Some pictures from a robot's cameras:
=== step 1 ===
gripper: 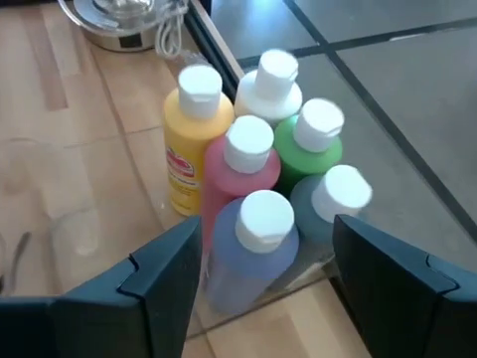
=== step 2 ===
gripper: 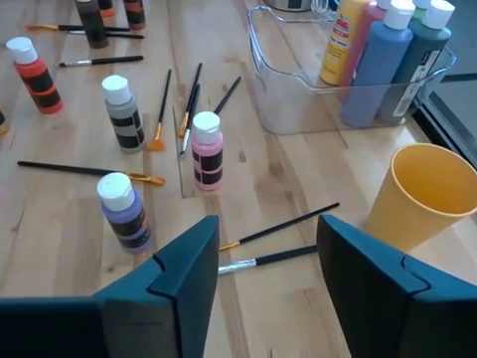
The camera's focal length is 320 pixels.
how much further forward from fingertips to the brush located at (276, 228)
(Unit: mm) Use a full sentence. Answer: Ignoring sideways offset, the brush located at (276, 228) is ahead of the fingertips along the gripper's pointing direction by 222 millimetres.
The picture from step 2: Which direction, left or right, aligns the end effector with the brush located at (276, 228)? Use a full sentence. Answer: With respect to the fingers, the brush located at (276, 228) is located on the right.
